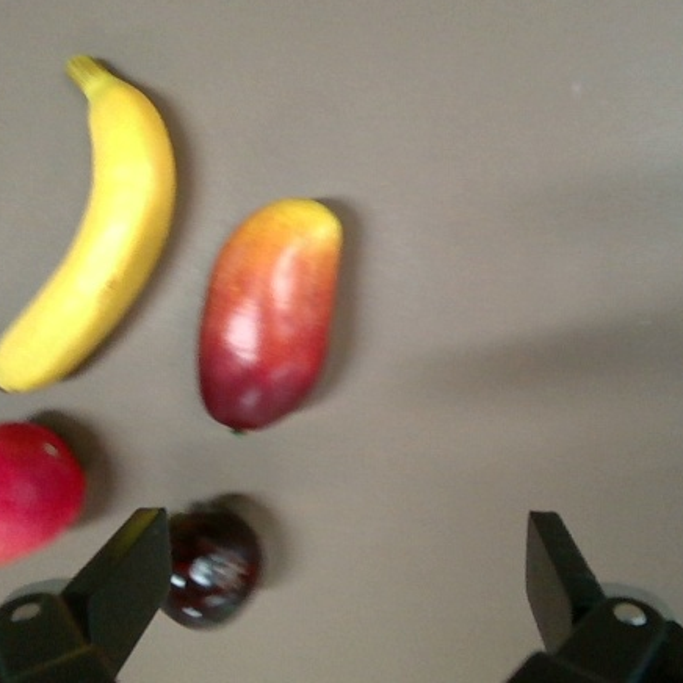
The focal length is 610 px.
The forward offset of the banana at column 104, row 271 from the gripper's fingertips along the gripper's axis is 6 inches.
The forward offset of the dark fruit at column 215, row 549 from the gripper's fingertips along the gripper's axis is 6 inches.
Pointing the fingers straight at the dark fruit at column 215, row 549 calls for a shift of 3 inches to the left and 3 inches down.
